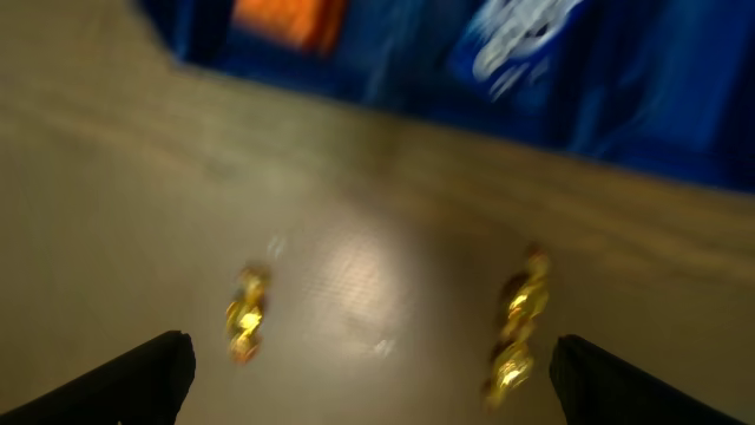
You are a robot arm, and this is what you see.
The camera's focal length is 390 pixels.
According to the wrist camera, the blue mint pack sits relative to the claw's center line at 6 centimeters up.
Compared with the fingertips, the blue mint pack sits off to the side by 6 centimeters to the right.
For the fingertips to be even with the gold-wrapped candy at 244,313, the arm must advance 11 centimeters.
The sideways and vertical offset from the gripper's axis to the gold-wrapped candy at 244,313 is 8 centimeters to the left and 9 centimeters down.
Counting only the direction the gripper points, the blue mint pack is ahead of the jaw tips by 12 centimeters.
